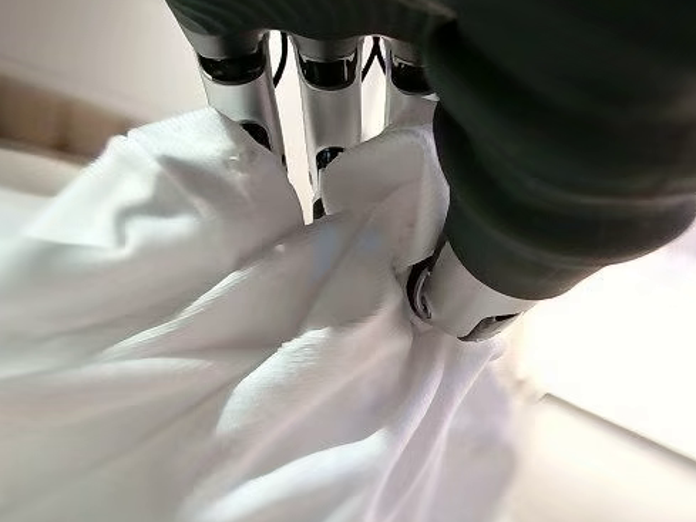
Depth-wise, pixel (x=416, y=515) exceeds pixel (x=244, y=61) by 2.5cm.
Pixel (x=346, y=495) sits 9.9cm from the camera.
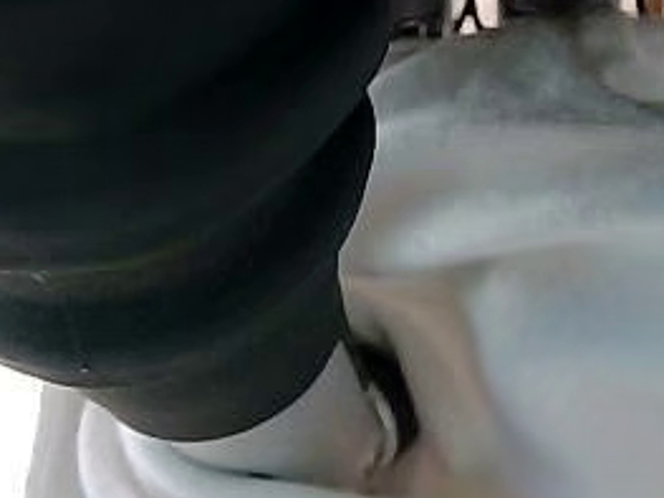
Pixel (x=97, y=380) sits 7.1cm from the camera.
